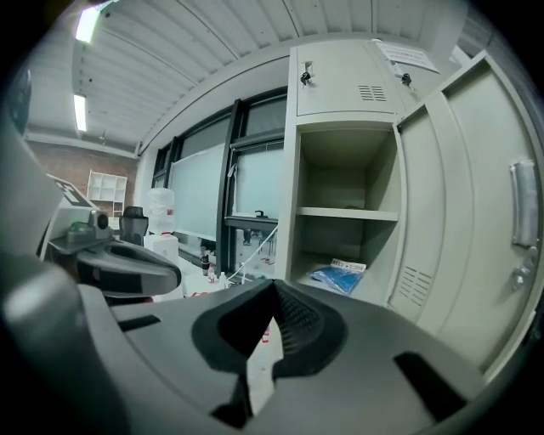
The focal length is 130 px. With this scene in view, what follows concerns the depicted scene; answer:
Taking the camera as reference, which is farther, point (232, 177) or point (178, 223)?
point (178, 223)

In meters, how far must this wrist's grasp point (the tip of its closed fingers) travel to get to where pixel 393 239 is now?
0.352

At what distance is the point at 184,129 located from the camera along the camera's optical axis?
1865 millimetres

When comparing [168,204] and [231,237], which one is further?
[231,237]

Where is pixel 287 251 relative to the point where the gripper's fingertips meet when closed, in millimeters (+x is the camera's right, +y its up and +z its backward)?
(38, -28, -191)

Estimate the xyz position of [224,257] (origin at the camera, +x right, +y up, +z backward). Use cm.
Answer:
(-57.6, -46.6, -140.6)

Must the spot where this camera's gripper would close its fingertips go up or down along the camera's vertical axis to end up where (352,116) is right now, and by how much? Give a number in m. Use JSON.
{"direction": "up", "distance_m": 0.295}

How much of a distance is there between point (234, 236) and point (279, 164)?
95.9 cm

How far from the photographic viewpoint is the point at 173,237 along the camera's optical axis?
1.096m

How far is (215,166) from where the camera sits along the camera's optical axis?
148.4cm

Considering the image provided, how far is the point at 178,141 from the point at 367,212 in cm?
322.9

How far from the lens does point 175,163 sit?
2.008 metres

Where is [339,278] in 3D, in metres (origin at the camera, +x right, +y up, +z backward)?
(0.186, -0.173, -0.327)

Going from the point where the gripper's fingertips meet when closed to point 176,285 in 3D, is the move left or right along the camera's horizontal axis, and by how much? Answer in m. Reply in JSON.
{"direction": "left", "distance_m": 0.092}

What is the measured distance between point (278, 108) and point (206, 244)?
6.459ft

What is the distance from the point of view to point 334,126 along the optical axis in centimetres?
26.4

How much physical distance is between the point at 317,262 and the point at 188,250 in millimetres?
2117

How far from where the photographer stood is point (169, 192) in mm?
1075

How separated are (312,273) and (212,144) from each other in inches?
79.19

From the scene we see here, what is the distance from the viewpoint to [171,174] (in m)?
2.043

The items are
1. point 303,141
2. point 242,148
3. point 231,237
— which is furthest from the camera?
point 231,237

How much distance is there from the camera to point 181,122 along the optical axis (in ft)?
5.496

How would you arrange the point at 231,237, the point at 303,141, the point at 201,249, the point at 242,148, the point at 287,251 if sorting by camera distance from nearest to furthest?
the point at 287,251 → the point at 303,141 → the point at 242,148 → the point at 231,237 → the point at 201,249

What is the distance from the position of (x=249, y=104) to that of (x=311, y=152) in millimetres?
1628

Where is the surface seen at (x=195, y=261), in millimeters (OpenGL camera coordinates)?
(-1115, -612, -1594)

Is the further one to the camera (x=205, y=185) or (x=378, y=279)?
(x=205, y=185)

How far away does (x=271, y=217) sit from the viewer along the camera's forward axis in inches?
46.14
